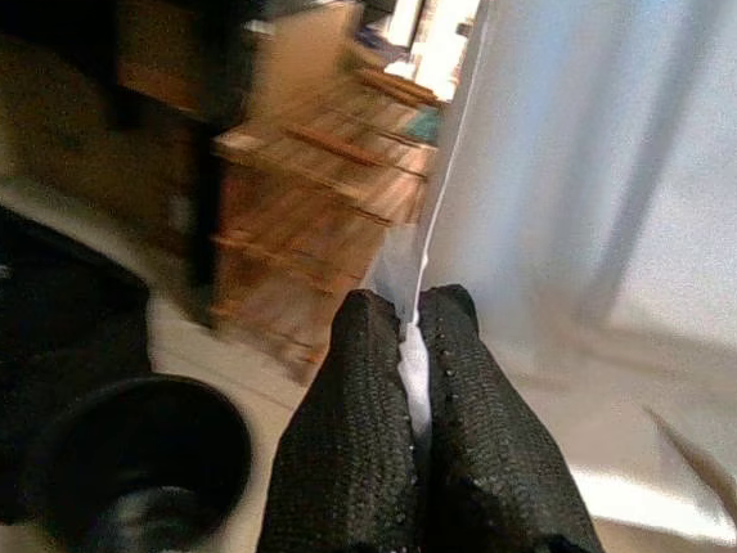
Taking the surface at 211,9 as the reference, how far behind it is the surface at 111,100 in depth? [millimetres]
Behind the surface at 211,9, at a greater camera distance, sits the surface at 111,100, by 180 mm.
Taking the surface at 133,475 as the reference, how far behind it is the surface at 405,122 in depth? [millimetres]
Behind the surface at 133,475, at a greater camera distance, sits the surface at 405,122, by 169 mm.
Taking the surface at 378,408 as the reference, how far behind it is the surface at 389,88 in depth? [millimetres]
Behind the surface at 378,408, at a greater camera distance, sits the surface at 389,88, by 967 mm.
Depth to the surface at 398,135, please. [millimetres]
From the viewpoint of this photo, the surface at 398,135 is 911 mm away.
Straight-line distance, the surface at 378,408 to the surface at 211,9? [millimetres]
In the real scene, the surface at 378,408 and the surface at 211,9 are separated by 825 mm, point to point.
